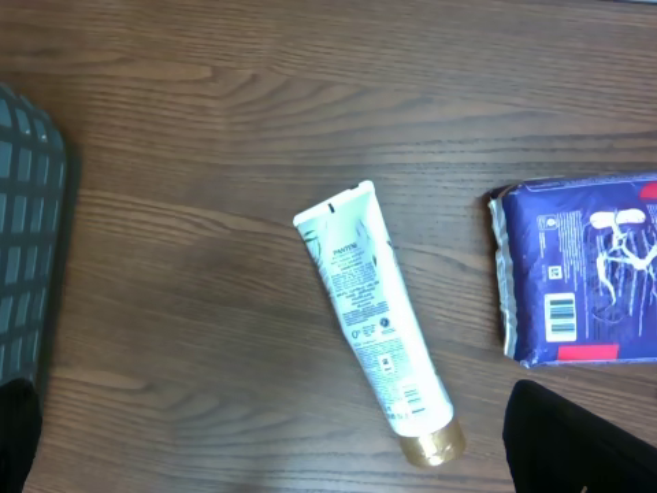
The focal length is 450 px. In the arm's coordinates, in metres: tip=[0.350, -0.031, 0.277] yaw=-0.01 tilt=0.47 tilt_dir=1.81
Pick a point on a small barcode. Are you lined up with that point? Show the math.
Small barcode: pixel (560, 315)
Where the gripper would land: (305, 286)
Error right in the image ≈ 0.175 m
Error up in the image ≈ -0.010 m
Image right, in the arm's axes = (cos(yaw), sin(yaw)) = (cos(-0.01), sin(-0.01)) = (1.000, -0.010)
Image up, in the arm's axes = (-sin(yaw), cos(yaw)) = (0.010, 1.000)
Move = error right × image right + error up × image up = 0.175 × (1.000, -0.010) + (-0.010) × (0.010, 1.000) = (0.175, -0.012) m
Target = tip + move = (0.350, -0.031) + (0.175, -0.012) = (0.525, -0.043) m
Length of the move = √(0.175² + (-0.012)²) = 0.175 m
Lined up (within 0.02 m)? 0.175 ≥ 0.02, so no
